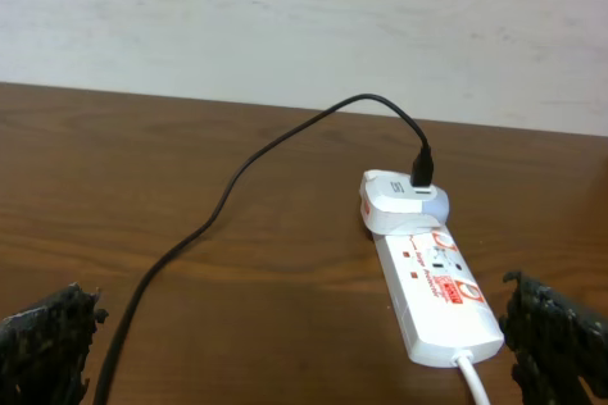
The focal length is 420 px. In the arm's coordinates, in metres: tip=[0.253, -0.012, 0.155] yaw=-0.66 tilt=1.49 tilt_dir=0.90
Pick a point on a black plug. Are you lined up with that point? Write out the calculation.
Black plug: pixel (423, 163)
Spot straight below the gripper: below the image
Offset right in the image ~ 0.119 m
Offset up in the image ~ 0.245 m
Image right, in the arm's axes = (cos(yaw), sin(yaw)) = (cos(-0.66), sin(-0.66)) = (0.790, -0.613)
Image up, in the arm's axes = (-sin(yaw), cos(yaw)) = (0.613, 0.790)
Move = offset right * image right + offset up * image up = 0.119 * (0.790, -0.613) + 0.245 * (0.613, 0.790) = (0.244, 0.121) m
New position = tip + move = (0.253, -0.012) + (0.244, 0.121) = (0.497, 0.109) m
Length of the move = sqrt(0.244**2 + 0.121**2) = 0.272 m
Lined up (within 0.02 m)? 0.272 >= 0.02, so no
